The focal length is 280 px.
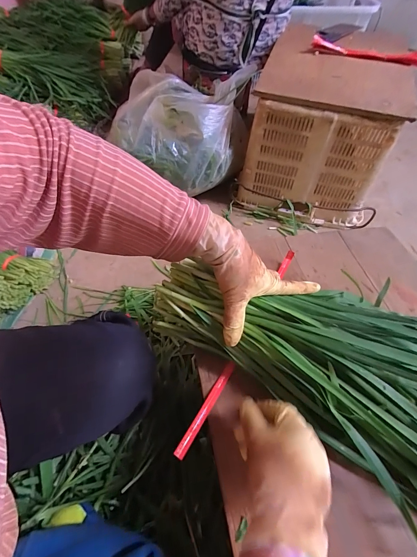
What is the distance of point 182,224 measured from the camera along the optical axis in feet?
0.944

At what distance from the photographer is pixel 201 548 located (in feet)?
1.314

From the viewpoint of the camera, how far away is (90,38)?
4.914 feet

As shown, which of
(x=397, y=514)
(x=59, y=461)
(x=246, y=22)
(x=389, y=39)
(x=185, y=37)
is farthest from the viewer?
(x=389, y=39)

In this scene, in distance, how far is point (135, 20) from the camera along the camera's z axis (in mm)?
1168

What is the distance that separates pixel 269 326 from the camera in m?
0.338

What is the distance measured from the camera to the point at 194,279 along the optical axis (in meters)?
0.377

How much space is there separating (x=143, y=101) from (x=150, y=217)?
76.0cm

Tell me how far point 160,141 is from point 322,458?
0.848 m

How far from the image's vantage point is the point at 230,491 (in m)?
0.322

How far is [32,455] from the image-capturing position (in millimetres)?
304

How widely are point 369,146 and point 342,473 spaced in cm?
79.3

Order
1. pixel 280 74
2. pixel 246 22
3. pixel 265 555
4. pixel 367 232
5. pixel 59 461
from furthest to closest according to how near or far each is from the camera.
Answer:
pixel 246 22, pixel 280 74, pixel 367 232, pixel 59 461, pixel 265 555

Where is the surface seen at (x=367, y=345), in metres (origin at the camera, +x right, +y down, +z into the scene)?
(0.172, 0.072, 0.313)

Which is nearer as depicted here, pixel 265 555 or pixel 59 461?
pixel 265 555

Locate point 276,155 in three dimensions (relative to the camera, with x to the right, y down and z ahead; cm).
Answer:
(21.6, -39.2, 88.7)

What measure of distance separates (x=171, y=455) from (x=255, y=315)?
11.20 inches

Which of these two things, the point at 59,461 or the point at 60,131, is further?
the point at 59,461

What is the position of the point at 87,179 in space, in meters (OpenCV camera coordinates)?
(-0.110, -0.090, 0.255)

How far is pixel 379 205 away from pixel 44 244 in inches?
44.18

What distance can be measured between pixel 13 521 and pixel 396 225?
1.245 metres

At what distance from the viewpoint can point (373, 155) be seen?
2.592 ft

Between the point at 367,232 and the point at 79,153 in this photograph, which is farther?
the point at 367,232
